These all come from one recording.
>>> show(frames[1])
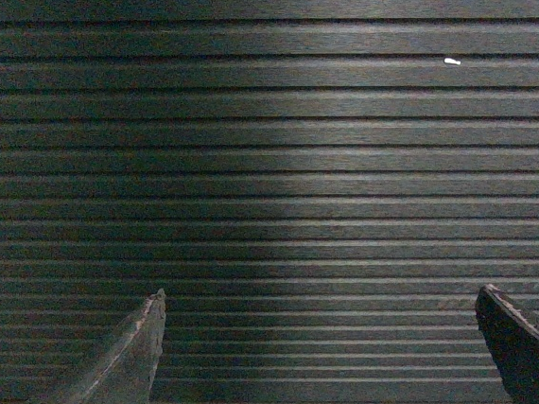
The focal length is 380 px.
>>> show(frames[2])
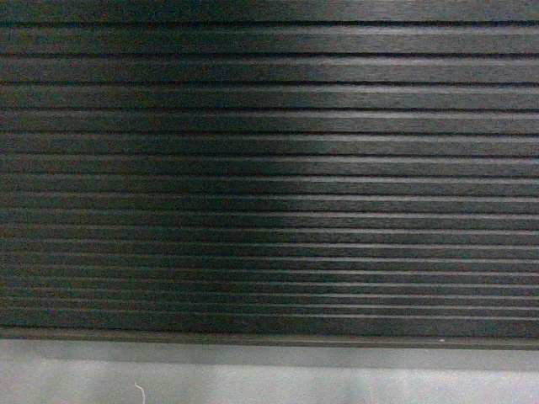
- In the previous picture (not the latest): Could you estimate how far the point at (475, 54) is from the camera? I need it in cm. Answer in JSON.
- {"result_cm": 27.5}
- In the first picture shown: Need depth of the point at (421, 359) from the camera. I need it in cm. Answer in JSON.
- {"result_cm": 41.1}
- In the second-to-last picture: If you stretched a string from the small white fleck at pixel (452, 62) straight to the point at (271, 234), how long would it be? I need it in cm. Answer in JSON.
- {"result_cm": 19.8}
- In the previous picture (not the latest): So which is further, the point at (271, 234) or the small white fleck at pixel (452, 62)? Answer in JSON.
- {"result": "point at (271, 234)"}
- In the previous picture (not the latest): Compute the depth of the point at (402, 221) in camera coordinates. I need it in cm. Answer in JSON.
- {"result_cm": 33.8}
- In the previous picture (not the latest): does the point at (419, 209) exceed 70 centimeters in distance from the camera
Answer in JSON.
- {"result": false}
